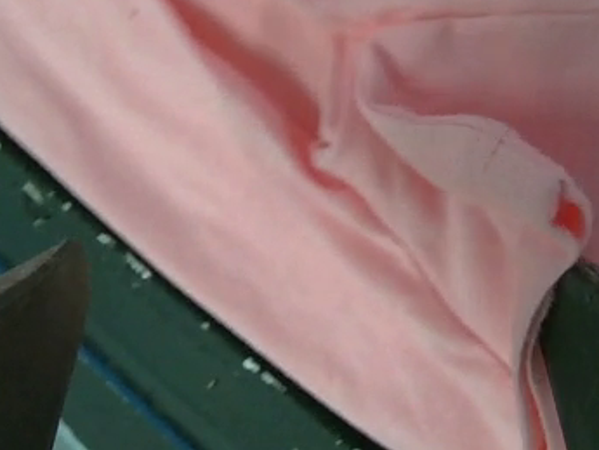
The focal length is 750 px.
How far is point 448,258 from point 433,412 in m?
0.06

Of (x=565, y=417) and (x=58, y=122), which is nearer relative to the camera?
(x=565, y=417)

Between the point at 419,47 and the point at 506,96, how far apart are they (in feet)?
0.08

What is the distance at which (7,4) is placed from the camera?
27.5 cm

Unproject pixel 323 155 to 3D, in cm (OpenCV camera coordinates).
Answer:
(0.7, -1.9, 20.0)

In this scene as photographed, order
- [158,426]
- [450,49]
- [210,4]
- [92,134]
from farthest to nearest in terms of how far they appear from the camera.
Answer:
[158,426], [92,134], [210,4], [450,49]

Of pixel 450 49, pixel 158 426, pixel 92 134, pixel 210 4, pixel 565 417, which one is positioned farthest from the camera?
pixel 158 426

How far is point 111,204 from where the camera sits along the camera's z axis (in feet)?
0.91

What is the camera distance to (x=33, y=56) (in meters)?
0.28

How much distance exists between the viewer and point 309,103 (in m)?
0.20

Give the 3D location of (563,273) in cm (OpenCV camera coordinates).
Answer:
(4.7, 0.8, 13.2)

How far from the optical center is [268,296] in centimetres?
24.1

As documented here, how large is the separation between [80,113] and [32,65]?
0.03 metres

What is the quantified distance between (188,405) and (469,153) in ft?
0.60

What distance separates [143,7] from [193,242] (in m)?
0.08

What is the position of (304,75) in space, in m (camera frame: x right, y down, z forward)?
(0.001, -0.040, 0.199)

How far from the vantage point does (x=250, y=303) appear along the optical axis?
249 millimetres

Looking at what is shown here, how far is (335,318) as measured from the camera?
0.22 meters

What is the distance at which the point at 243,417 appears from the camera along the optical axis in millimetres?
275

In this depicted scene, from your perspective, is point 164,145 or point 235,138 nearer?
point 235,138

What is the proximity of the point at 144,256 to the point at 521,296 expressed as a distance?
0.16 meters

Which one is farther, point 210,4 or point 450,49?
point 210,4

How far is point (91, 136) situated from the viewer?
10.65 inches
